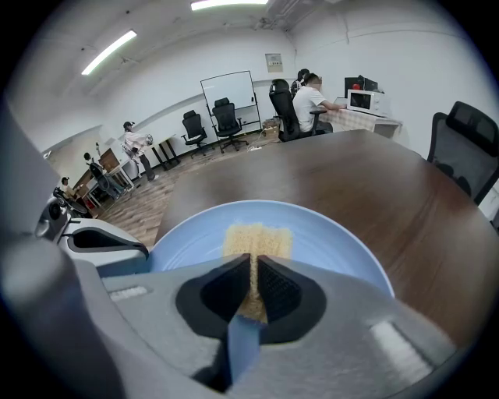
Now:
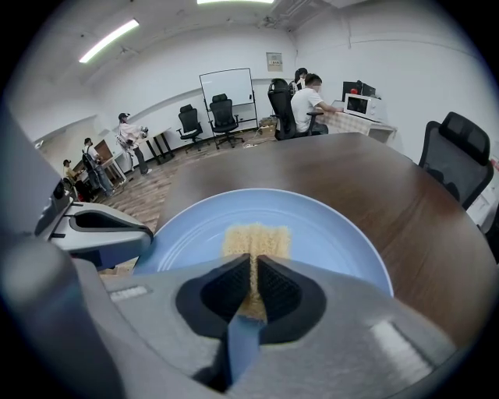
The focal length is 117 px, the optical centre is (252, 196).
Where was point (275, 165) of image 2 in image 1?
[278, 170]
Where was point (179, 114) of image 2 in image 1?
[183, 120]
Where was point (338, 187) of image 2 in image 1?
[346, 191]
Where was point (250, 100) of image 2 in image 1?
[252, 103]
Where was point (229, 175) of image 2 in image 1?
[230, 182]
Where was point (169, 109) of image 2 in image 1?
[173, 116]
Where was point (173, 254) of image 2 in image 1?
[173, 267]
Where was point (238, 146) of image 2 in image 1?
[242, 149]
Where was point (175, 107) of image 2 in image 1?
[179, 114]
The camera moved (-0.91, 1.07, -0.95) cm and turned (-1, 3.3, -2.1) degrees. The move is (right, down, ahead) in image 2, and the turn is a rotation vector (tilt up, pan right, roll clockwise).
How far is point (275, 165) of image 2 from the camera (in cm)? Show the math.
Same point in image 1: (278, 170)
Lens distortion: small
Without the rotation = (278, 170) rotated by (1, -3.3, 2.1) degrees = (272, 169)
Parallax in y = 169 - 165 = 4 px, too small to triangulate
Depth ≈ 26.2 cm
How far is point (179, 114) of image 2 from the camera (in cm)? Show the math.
Same point in image 1: (183, 120)
Lens distortion: too large to triangulate
Depth ≈ 240.9 cm
